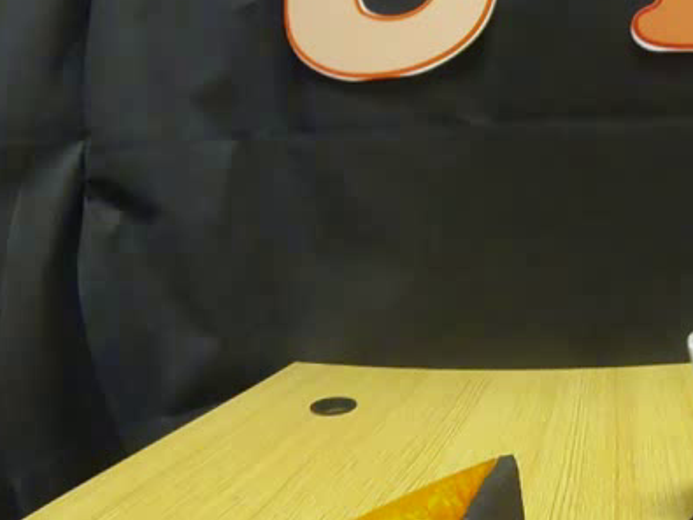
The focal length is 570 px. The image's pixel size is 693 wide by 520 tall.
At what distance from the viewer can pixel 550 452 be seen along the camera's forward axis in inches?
17.08

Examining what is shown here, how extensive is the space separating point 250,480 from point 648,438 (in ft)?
1.17

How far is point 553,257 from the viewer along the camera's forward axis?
0.54 m

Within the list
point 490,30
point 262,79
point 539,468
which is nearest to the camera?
point 539,468

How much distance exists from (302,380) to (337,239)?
19.5 cm

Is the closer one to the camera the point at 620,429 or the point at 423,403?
the point at 620,429

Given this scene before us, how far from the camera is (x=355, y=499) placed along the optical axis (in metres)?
0.42

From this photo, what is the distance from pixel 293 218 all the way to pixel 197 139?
0.17m

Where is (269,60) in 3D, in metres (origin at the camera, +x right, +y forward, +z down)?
(-0.109, 0.608, -0.241)

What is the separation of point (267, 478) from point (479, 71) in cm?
46.7

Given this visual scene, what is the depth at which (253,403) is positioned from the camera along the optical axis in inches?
24.95

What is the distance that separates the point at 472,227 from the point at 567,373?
21.0 centimetres

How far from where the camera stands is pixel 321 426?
1.804ft

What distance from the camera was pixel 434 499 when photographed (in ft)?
0.41

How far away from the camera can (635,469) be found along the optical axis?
1.229 ft

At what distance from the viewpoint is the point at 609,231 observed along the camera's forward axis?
0.51 metres

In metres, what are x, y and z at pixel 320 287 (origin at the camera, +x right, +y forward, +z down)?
(-0.032, 0.658, 0.035)

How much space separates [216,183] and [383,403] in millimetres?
339

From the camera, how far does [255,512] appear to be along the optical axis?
0.41m

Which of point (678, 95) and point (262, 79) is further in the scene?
point (262, 79)

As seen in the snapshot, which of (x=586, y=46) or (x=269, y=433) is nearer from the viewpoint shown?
(x=586, y=46)

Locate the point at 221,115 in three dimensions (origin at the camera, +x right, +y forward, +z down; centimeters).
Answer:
(-16.4, 64.8, -18.0)

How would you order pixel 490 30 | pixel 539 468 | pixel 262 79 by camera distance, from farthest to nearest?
pixel 262 79, pixel 490 30, pixel 539 468
